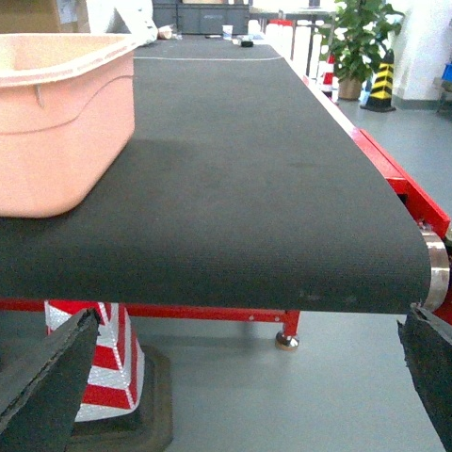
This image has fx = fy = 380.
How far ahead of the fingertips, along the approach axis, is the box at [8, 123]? Around 23 centimetres
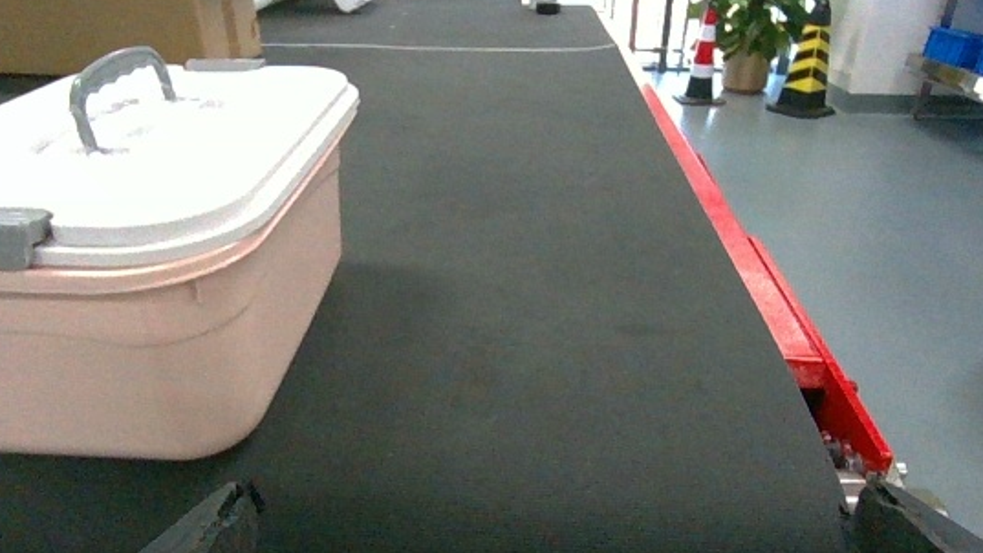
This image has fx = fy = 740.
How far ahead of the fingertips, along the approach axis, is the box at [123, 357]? Around 24 centimetres
